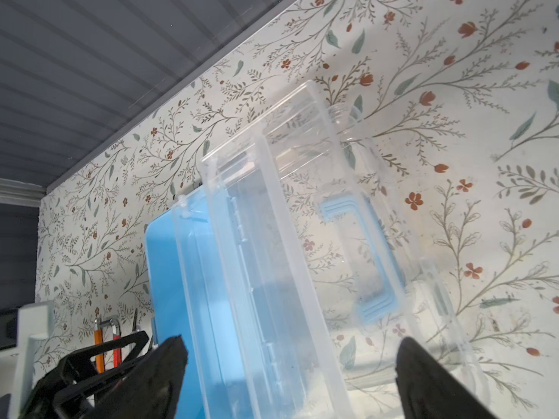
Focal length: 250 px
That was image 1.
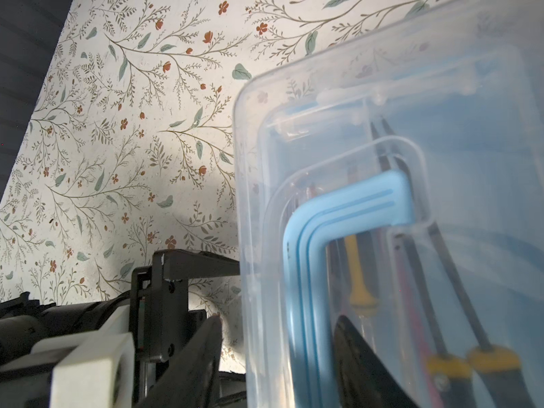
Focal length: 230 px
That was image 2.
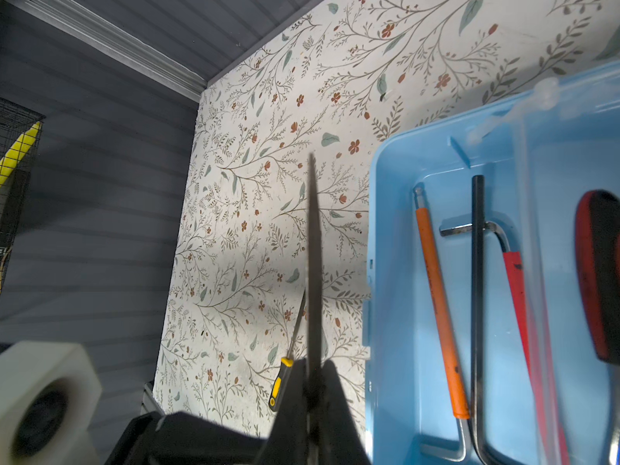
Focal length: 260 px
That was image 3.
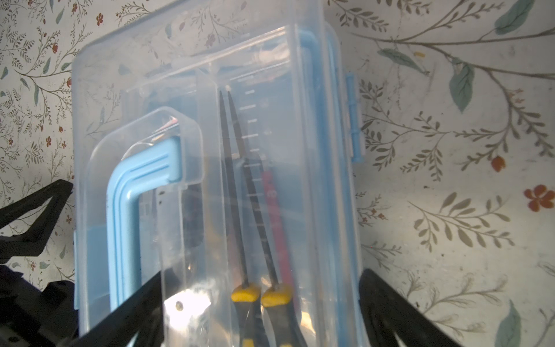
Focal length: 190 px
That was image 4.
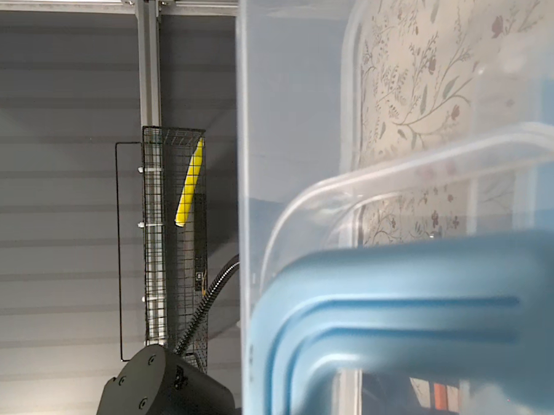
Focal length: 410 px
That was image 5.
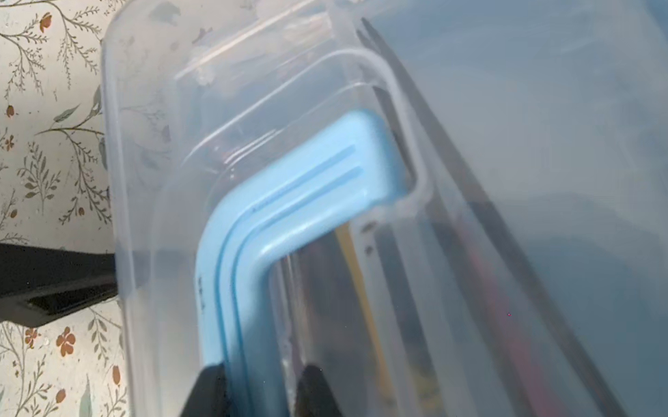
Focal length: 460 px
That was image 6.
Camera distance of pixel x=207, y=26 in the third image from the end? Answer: ~9 inches
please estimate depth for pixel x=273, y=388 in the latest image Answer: ~4 inches
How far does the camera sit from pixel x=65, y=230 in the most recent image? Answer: ~12 inches
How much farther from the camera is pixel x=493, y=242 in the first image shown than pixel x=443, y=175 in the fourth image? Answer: 3 inches
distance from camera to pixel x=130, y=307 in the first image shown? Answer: ~19 inches
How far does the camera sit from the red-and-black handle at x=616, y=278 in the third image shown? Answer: ~4 inches
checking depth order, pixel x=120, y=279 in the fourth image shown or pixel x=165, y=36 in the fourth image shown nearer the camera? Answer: Pixel x=120, y=279 in the fourth image shown
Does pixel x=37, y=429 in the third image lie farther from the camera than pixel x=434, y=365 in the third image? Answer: No
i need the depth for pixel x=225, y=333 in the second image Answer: ~10 inches
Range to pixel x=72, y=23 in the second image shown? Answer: ~18 inches
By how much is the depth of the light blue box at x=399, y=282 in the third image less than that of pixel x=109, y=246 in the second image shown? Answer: 4 inches
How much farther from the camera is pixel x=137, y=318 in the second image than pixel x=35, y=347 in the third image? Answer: 3 inches
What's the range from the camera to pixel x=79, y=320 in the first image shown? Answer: ~22 inches
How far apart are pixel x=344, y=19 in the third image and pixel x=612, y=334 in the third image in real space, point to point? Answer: ~16 inches
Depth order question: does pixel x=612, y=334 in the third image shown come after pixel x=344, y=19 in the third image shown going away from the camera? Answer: No
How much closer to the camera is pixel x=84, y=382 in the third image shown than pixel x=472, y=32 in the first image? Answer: 6 inches
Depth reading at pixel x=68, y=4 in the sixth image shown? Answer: ~13 inches
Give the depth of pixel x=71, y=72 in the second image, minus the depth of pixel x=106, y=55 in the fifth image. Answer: -12 inches
